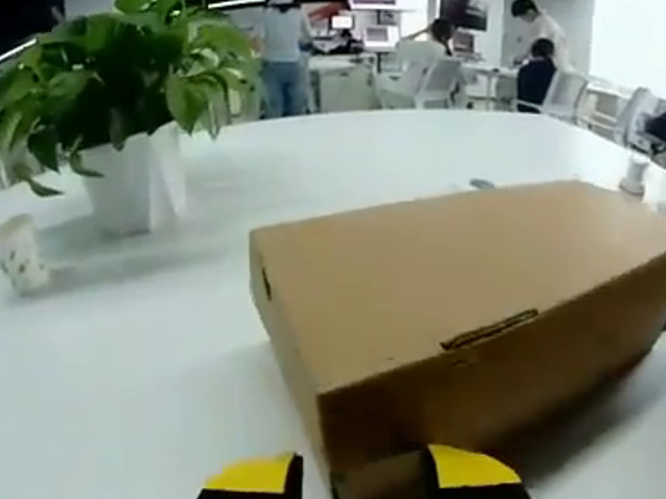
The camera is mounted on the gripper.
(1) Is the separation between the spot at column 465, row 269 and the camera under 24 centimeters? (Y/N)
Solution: Y
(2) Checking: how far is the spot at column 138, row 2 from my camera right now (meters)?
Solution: About 0.283 meters.
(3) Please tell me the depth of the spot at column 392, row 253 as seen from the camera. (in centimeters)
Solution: Its depth is about 17.0 centimeters.
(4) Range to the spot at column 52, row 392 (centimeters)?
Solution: About 22.7 centimeters from the camera.
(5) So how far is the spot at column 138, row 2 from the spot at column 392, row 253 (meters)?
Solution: I get 0.358 meters.
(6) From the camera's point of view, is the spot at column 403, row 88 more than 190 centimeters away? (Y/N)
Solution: Y
